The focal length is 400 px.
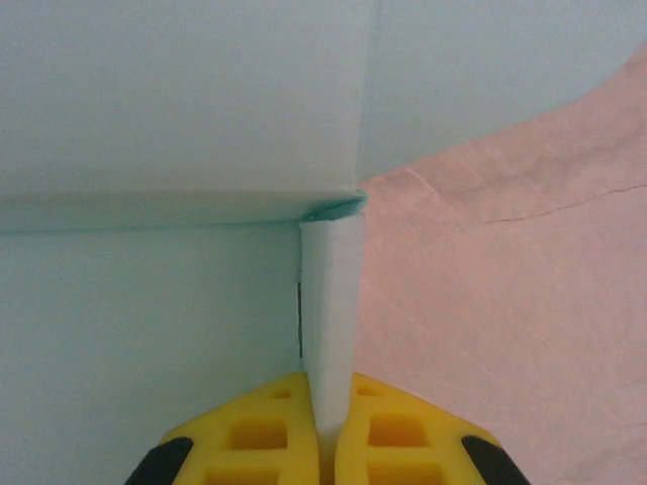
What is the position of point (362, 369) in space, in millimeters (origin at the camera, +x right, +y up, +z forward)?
(12, -34, 109)

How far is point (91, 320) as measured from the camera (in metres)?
0.09

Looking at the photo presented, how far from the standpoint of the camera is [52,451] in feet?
0.28

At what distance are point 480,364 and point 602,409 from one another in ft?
0.19

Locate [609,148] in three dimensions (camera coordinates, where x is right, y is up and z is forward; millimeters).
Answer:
(101, 33, 137)

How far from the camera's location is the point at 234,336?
0.10 m

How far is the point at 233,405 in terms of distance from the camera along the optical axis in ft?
0.24

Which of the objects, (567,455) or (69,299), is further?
(567,455)

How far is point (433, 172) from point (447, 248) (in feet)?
0.07

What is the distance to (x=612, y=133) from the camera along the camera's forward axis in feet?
0.45

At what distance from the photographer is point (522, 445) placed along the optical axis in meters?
0.13

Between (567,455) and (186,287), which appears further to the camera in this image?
(567,455)

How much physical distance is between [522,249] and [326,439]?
3.57 inches

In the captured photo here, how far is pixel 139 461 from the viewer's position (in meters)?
0.09

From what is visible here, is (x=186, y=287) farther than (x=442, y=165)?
No

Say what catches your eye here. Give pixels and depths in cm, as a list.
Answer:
- paper box [329,303]: 6.8 cm

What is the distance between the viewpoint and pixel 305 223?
0.09 metres
